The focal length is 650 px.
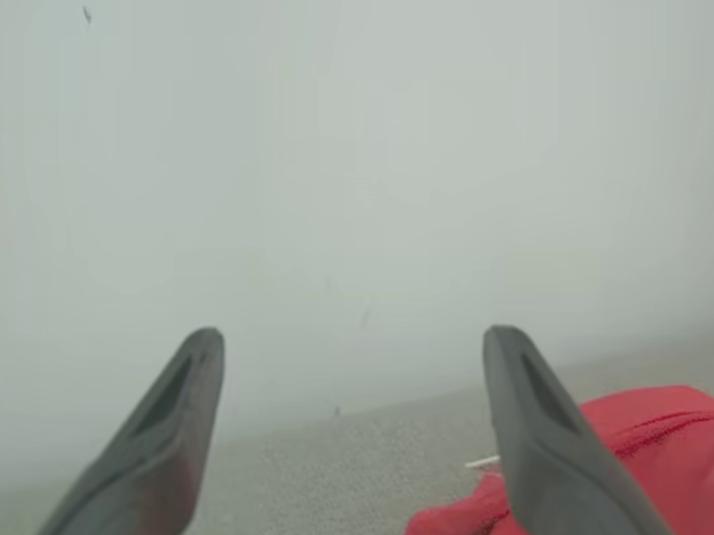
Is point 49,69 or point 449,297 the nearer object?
point 49,69

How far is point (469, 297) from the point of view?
601 millimetres

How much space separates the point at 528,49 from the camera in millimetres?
549

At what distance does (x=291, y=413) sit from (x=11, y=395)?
22.9cm

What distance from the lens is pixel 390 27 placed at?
0.505m

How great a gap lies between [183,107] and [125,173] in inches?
2.48

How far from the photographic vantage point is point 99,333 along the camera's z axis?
49.4cm

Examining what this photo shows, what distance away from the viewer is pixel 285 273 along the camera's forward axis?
1.748 feet

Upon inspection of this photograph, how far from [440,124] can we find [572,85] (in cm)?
12.7

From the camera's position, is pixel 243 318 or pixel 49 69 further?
pixel 243 318

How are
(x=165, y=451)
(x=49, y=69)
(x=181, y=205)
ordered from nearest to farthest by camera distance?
(x=165, y=451) < (x=49, y=69) < (x=181, y=205)

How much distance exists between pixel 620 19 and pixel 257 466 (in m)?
0.476

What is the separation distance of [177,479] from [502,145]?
52.3 cm

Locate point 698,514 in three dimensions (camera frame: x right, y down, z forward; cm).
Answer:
(10.7, 7.7, 19.4)

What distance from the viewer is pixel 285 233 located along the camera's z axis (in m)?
0.524

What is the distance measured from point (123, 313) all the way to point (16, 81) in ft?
0.582

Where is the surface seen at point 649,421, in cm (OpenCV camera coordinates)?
(12.0, 6.3, 26.0)

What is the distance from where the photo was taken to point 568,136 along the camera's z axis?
58.6 centimetres

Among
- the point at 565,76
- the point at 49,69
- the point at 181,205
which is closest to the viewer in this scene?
the point at 49,69

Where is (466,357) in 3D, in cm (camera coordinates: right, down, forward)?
(10.6, 8.7, 61.8)

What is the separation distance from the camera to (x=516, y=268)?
23.96 inches

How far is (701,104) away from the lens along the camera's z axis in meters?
0.624

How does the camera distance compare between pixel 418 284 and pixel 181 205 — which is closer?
pixel 181 205
